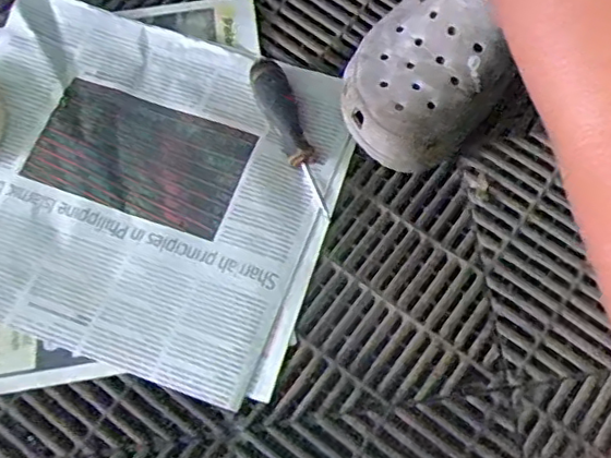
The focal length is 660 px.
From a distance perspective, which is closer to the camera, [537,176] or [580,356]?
[580,356]

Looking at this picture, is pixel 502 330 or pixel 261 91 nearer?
pixel 502 330

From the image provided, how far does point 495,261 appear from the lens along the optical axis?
51.2cm

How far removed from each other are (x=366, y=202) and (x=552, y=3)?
354 mm

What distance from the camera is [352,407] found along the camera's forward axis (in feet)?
1.61

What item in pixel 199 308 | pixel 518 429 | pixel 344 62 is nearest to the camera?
pixel 518 429

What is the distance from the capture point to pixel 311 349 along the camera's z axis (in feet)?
1.66

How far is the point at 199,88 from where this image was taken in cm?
58.1

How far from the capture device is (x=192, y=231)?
54.0 cm

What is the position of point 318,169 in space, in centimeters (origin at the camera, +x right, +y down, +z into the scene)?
(1.1, -4.9, 54.4)

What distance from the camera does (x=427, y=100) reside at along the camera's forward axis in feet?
1.66

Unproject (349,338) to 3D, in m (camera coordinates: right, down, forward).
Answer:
(0.034, 0.083, 0.507)

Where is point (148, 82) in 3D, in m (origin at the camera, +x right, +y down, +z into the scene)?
(-0.134, -0.127, 0.590)

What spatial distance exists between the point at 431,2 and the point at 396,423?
328 mm

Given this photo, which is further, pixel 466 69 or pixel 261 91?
pixel 261 91

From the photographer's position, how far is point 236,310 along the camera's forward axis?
0.51 meters

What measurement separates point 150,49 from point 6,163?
0.15 meters

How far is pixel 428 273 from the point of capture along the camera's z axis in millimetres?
518

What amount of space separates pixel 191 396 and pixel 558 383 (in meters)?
0.27

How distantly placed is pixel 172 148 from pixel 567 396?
36.8 cm

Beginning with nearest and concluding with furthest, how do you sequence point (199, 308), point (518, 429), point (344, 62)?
point (518, 429), point (199, 308), point (344, 62)

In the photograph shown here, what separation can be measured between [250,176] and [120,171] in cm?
10.6

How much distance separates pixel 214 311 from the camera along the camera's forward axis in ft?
1.69
